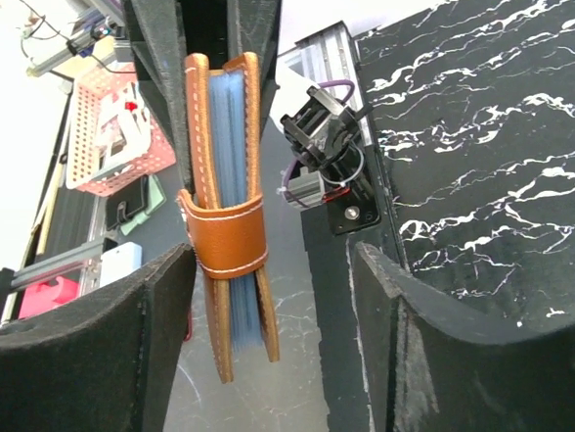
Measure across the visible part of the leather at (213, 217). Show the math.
True span ≈ 2.3 cm
Edges: (185, 220), (262, 214)
Apparent span = sqrt((262 - 185)^2 + (220 - 214)^2) = 77 px
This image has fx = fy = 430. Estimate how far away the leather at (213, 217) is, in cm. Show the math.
Distance from the camera = focal length * true span / apparent span = 430 * 2.3 / 77 = 12.8 cm
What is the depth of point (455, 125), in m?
0.57
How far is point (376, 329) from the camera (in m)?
0.10
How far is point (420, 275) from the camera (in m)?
0.50
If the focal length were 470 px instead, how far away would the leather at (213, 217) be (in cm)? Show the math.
Distance from the camera = focal length * true span / apparent span = 470 * 2.3 / 77 = 14.0 cm
